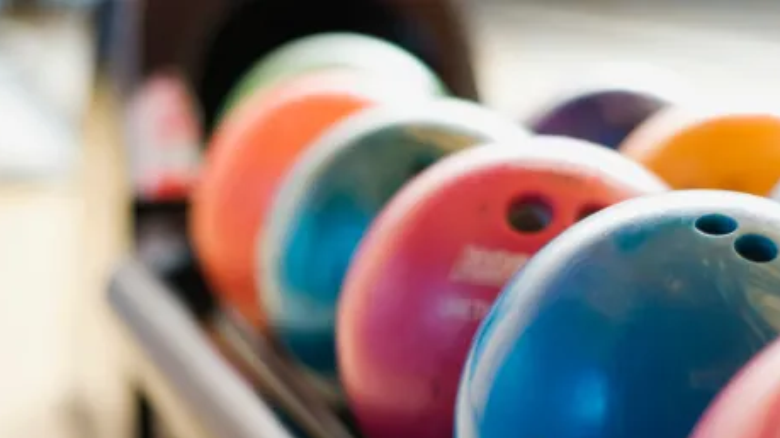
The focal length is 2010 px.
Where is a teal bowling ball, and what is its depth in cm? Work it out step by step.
Pixel: (349, 207)
Opposite edges: (267, 316), (440, 99)
Span in the image = sqrt((440 - 267)^2 + (316 - 99)^2) = 278 px
Actual span: about 21.7 cm
Distance = focal length * actual span / span in the image = 2010 * 21.7 / 278 = 156.9 cm
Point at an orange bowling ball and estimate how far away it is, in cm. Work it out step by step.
Pixel: (264, 168)
Opposite edges: (203, 270), (330, 73)
Span in the image = sqrt((330 - 203)^2 + (270 - 73)^2) = 234 px
Actual span: about 20.6 cm
Distance = focal length * actual span / span in the image = 2010 * 20.6 / 234 = 176.9 cm
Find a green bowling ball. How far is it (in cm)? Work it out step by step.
Pixel: (333, 61)
Opposite edges: (247, 70), (420, 60)
Span in the image = sqrt((420 - 247)^2 + (70 - 60)^2) = 173 px
Actual span: about 16.9 cm
Distance = focal length * actual span / span in the image = 2010 * 16.9 / 173 = 196.4 cm
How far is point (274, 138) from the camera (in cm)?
174.4
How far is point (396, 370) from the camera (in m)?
1.390
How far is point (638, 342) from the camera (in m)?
1.181
